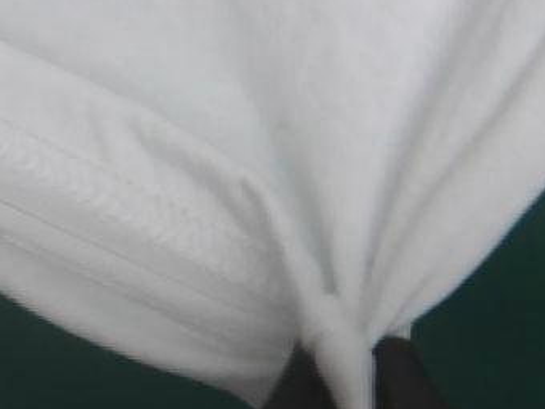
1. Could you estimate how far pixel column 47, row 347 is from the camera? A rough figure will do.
21 cm.
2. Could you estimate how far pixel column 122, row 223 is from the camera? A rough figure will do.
15 cm.
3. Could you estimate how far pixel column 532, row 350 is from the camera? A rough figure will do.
17 cm.
